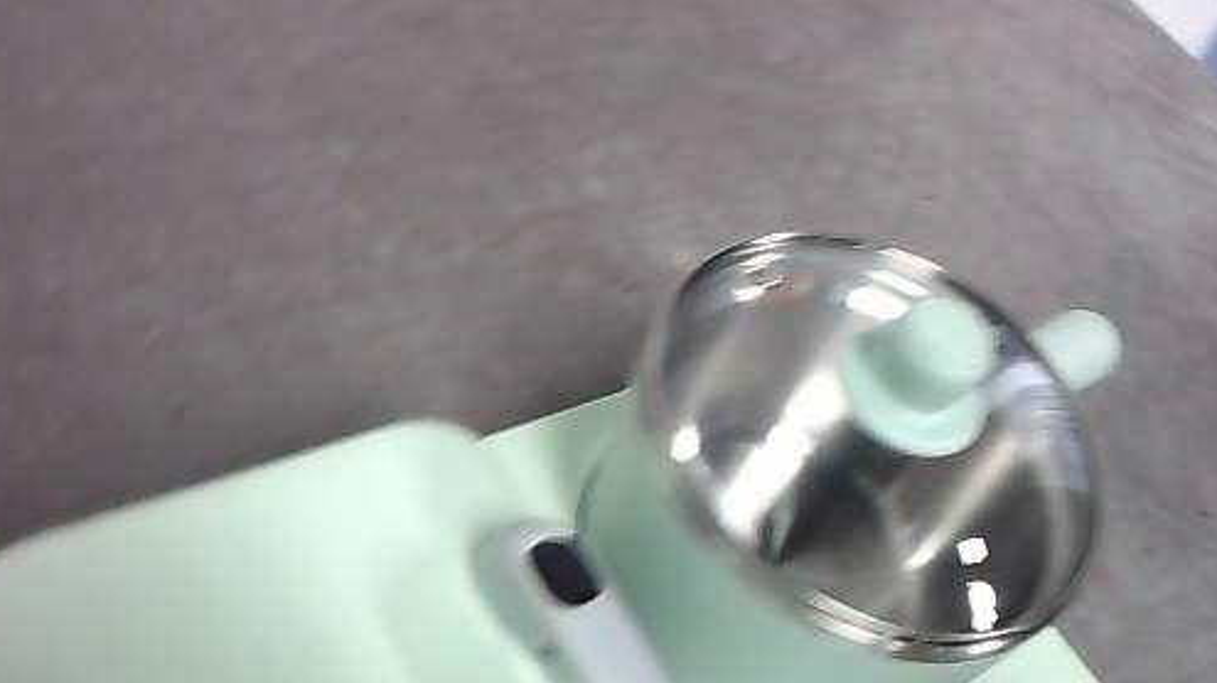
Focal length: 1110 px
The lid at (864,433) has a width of 151 millimeters.
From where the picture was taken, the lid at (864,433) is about 327 millimeters away.
